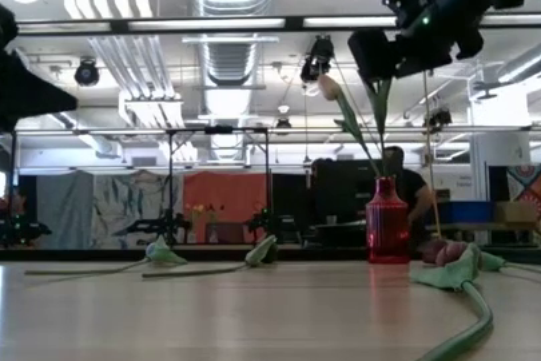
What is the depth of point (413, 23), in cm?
53.6
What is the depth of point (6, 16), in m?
0.453
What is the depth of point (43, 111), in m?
0.477
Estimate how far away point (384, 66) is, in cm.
53.7
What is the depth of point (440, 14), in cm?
49.8
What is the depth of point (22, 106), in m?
0.451
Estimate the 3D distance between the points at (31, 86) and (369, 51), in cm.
39.4
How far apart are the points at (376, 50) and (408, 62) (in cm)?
13.0
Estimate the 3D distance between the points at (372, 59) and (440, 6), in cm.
8.8
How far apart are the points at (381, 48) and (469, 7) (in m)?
0.097
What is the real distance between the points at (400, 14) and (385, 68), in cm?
7.5
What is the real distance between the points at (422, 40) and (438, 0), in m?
0.051
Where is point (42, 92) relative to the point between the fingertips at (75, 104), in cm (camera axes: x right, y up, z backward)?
-2.9, 0.9, 2.1
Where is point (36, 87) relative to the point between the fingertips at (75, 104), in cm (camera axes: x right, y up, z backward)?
-3.4, 1.4, 2.2
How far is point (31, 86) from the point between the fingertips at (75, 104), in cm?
4.8
